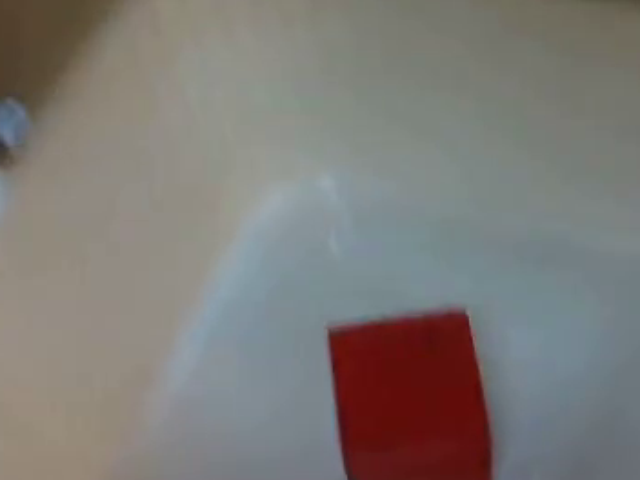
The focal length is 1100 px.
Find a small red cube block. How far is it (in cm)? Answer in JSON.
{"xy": [408, 384], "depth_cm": 37.8}
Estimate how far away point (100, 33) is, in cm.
35.2
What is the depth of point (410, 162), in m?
0.454
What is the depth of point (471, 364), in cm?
38.2
